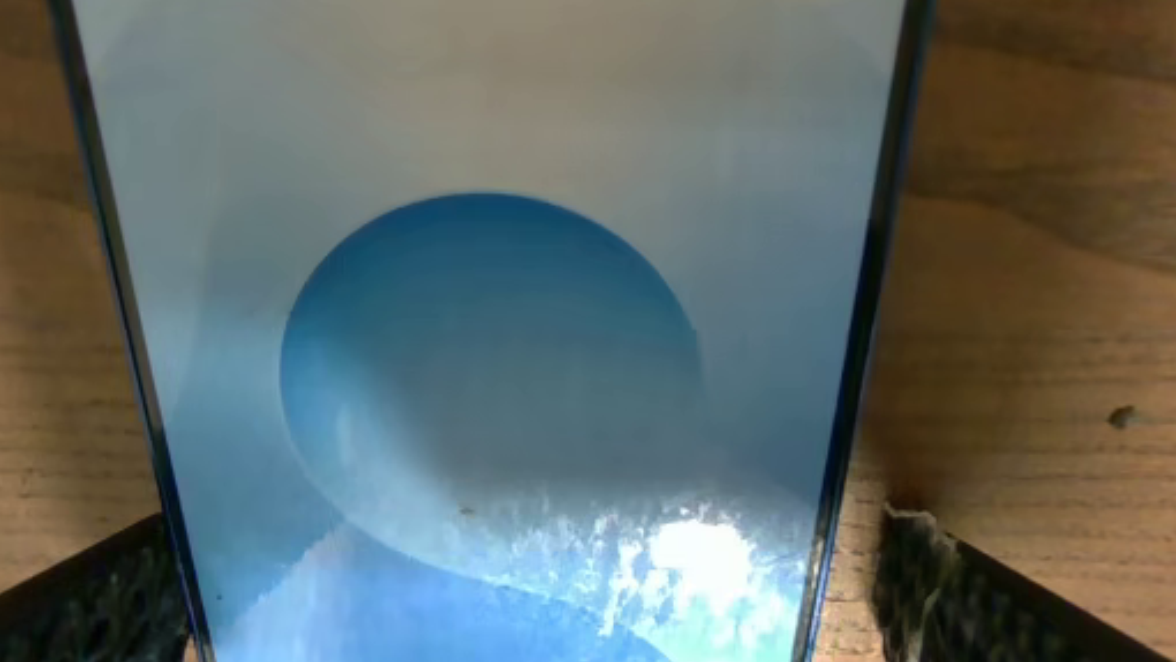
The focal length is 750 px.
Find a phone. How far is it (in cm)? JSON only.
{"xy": [494, 118], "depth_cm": 6.9}
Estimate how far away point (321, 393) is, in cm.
7.8
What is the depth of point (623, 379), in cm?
7.8
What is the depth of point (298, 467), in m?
0.081
